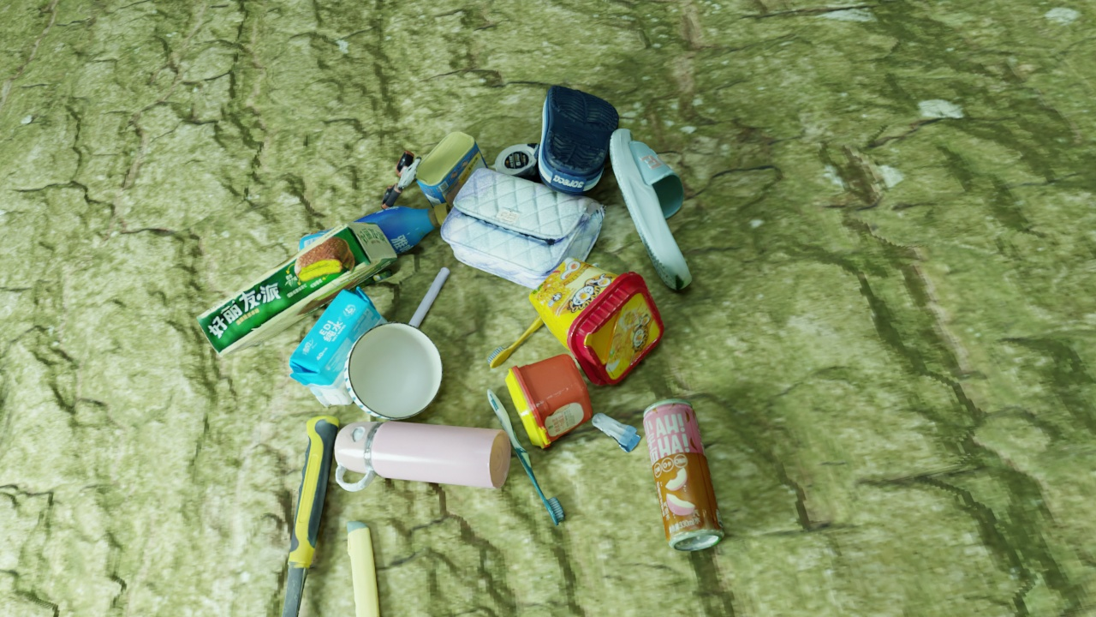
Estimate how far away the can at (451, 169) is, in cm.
110.8
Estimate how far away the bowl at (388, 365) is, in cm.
95.7
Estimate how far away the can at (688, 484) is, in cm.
81.1
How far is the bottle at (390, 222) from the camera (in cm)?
109.4
